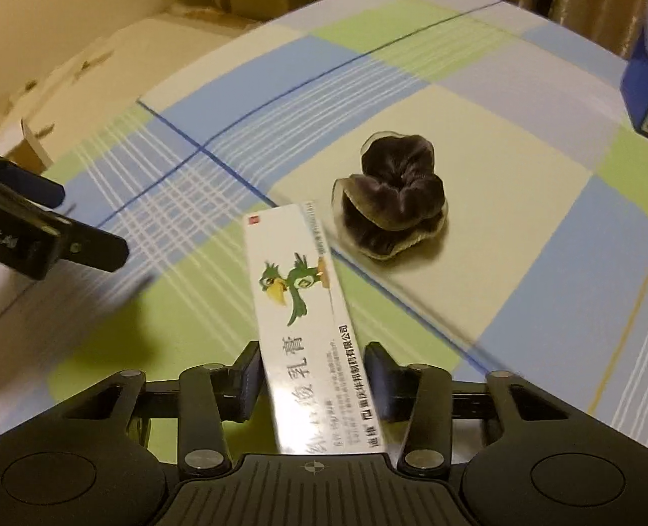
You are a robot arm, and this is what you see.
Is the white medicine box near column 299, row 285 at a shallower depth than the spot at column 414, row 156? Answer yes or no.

yes

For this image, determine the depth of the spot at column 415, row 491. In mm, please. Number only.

51

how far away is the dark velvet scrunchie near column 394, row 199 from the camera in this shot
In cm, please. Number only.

17

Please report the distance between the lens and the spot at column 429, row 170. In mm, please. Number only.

181

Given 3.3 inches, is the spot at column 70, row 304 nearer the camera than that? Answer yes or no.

no

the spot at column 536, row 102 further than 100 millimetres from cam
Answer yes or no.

yes

